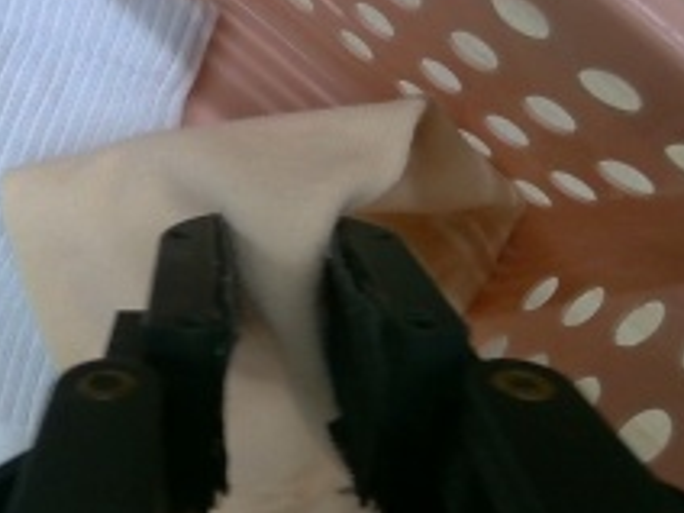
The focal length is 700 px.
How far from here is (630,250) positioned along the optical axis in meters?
0.126

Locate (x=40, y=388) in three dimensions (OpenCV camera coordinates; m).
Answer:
(-0.061, 0.027, 0.136)

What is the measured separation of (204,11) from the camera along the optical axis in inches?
5.74

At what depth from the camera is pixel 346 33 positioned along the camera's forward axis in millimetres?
136

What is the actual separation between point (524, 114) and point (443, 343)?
0.055m

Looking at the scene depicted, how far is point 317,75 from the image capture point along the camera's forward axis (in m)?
0.156

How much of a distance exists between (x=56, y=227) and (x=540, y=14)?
0.271ft

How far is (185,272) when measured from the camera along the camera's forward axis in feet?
0.282

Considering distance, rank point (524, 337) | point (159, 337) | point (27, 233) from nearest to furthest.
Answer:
1. point (159, 337)
2. point (27, 233)
3. point (524, 337)

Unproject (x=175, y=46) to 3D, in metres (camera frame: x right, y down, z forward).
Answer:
(-0.035, -0.045, 0.144)

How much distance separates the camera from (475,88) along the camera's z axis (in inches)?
4.80

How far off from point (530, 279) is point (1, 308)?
109 mm

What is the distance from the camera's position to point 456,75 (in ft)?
0.402

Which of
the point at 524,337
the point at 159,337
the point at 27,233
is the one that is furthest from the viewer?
the point at 524,337

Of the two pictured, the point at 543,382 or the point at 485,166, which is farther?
the point at 485,166

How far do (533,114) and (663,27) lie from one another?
3.3 cm

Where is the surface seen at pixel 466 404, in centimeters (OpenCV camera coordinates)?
(1.2, 1.5, 7.5)

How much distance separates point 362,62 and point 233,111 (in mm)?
31

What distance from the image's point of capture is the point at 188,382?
7.5 centimetres

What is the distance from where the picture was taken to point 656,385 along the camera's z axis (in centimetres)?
10.5

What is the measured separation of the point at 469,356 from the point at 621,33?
0.138 ft

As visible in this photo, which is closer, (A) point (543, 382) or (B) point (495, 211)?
(A) point (543, 382)

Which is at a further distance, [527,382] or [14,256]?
[14,256]
